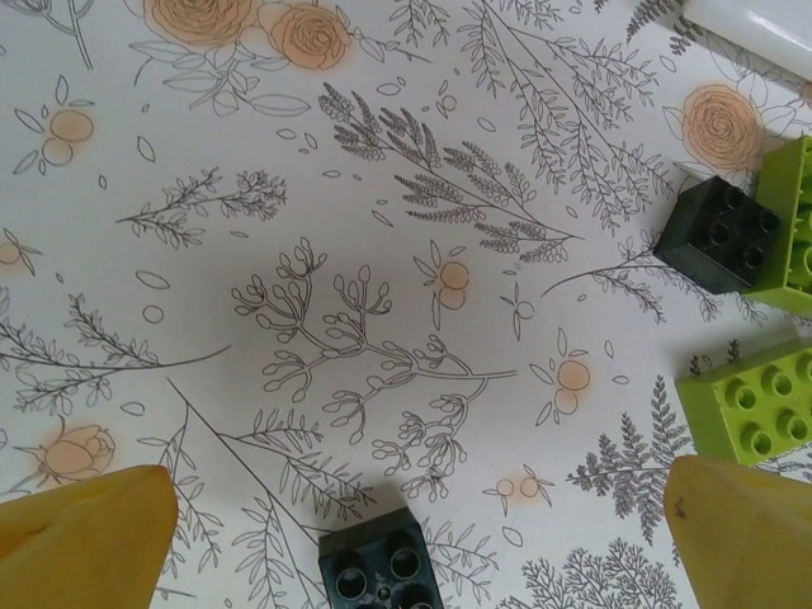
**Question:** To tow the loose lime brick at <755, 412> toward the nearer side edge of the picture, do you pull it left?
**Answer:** no

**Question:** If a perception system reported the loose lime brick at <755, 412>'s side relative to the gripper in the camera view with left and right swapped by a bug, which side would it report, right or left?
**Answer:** left

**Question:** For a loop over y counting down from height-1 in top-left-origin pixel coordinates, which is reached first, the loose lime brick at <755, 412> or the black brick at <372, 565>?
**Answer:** the black brick

